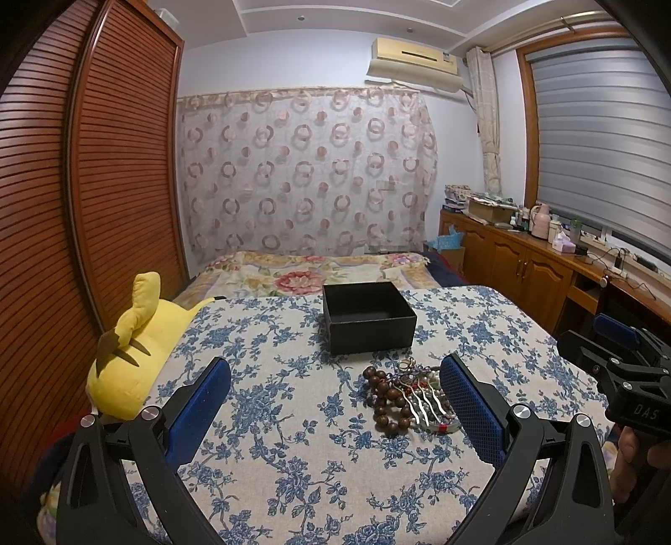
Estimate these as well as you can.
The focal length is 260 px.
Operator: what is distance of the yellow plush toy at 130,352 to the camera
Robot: Depth: 1.5 feet.
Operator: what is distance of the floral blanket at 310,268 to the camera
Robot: Depth: 4.8 feet.
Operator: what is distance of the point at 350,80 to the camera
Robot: Depth: 5.7 feet.
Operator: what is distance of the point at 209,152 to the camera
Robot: Depth: 6.0 feet.
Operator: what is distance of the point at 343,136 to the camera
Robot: Depth: 6.4 feet.
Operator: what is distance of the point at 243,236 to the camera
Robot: Depth: 7.1 feet.
